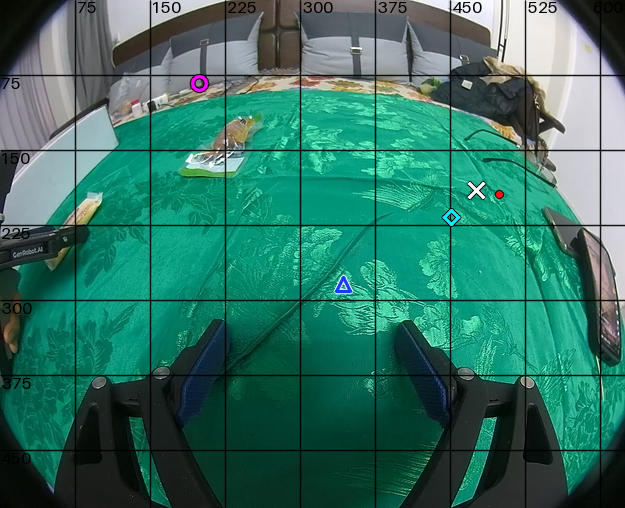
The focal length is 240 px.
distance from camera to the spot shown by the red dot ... 20 cm
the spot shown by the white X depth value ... 20 cm
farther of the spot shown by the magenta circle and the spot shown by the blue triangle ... the spot shown by the magenta circle
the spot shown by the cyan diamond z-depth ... 17 cm
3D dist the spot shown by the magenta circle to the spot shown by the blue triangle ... 140 cm
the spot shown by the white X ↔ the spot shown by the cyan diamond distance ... 7 cm
